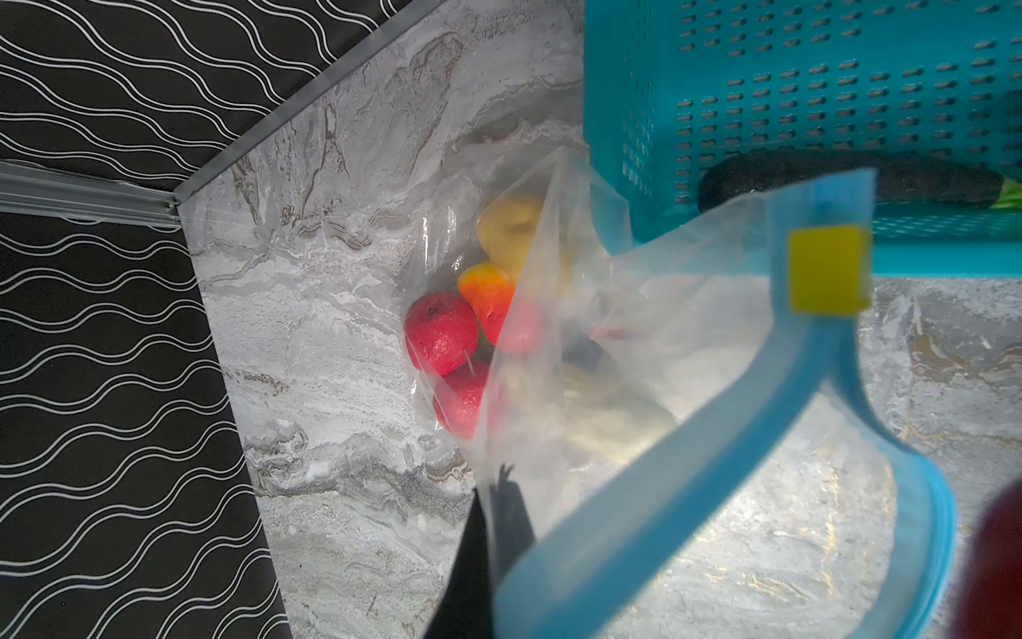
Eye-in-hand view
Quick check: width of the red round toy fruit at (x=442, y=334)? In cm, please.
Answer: Best guess: 7.0 cm.
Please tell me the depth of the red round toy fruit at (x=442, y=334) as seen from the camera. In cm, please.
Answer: Its depth is about 31.6 cm.
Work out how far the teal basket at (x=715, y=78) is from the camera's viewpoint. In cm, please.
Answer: That's 24.7 cm.
